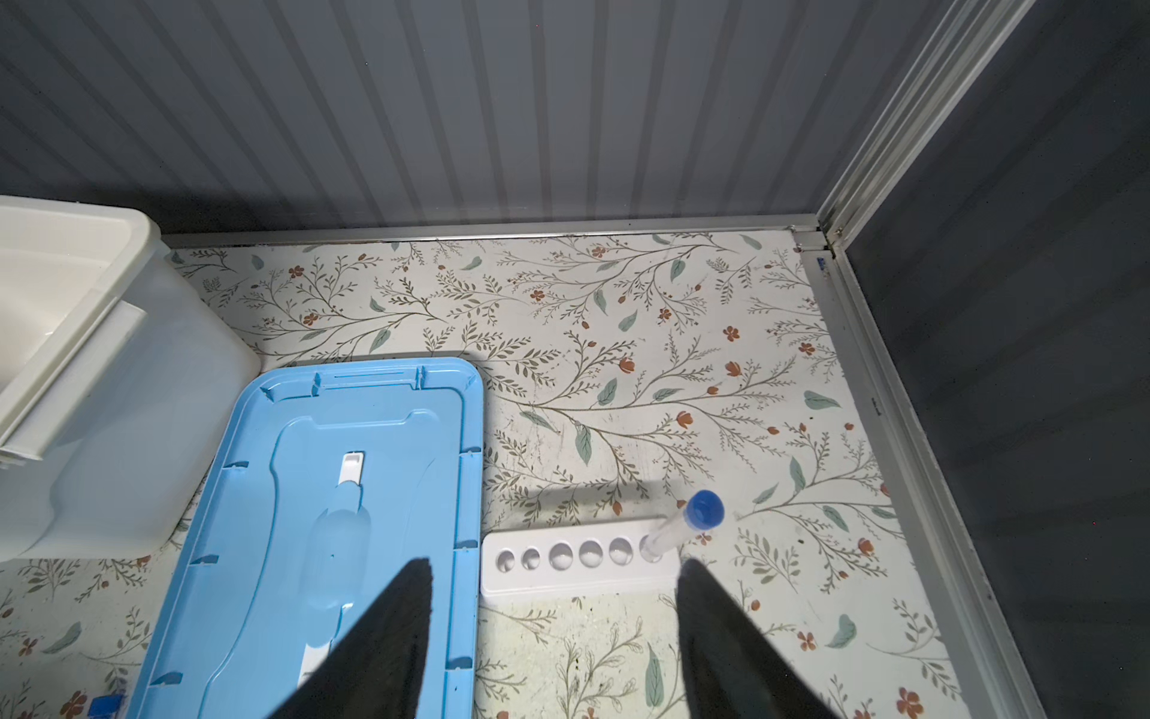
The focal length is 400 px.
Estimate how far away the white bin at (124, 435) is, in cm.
29.5
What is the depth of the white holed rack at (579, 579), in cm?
28.4
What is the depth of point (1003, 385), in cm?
33.3
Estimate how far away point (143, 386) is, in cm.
30.7
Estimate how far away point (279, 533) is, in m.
0.347
